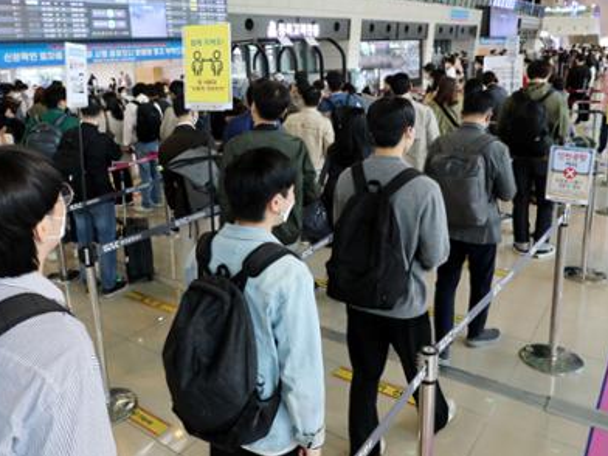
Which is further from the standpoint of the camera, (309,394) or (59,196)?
(309,394)

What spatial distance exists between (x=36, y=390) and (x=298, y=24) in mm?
15139

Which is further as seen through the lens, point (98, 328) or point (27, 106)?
point (27, 106)

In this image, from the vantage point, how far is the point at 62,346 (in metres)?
0.98

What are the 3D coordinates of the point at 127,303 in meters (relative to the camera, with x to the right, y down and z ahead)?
(-1.54, 0.66, 4.88)

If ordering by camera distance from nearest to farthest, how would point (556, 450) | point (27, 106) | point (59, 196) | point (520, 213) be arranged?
point (59, 196), point (556, 450), point (520, 213), point (27, 106)

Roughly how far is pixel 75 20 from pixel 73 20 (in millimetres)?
31

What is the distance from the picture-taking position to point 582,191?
3824 mm

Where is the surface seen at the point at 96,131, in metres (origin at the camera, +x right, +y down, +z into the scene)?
(-1.75, -0.82, 4.70)

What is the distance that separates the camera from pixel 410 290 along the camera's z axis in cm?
260

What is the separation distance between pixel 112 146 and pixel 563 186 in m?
3.48

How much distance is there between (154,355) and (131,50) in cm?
738

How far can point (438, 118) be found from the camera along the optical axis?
19.3ft

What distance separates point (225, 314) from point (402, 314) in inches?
48.5

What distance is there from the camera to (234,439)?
5.62 ft

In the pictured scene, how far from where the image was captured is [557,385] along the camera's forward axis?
12.3 feet

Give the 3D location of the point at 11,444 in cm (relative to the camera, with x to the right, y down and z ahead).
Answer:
(-51, 38, 95)

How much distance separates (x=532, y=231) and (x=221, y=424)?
5.58 m

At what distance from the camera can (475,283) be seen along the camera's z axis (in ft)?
12.7

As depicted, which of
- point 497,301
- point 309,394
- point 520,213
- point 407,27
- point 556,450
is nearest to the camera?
point 309,394

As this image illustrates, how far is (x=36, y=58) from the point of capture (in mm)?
8412

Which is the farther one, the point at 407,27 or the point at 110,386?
the point at 407,27

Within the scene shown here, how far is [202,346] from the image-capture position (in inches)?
63.3
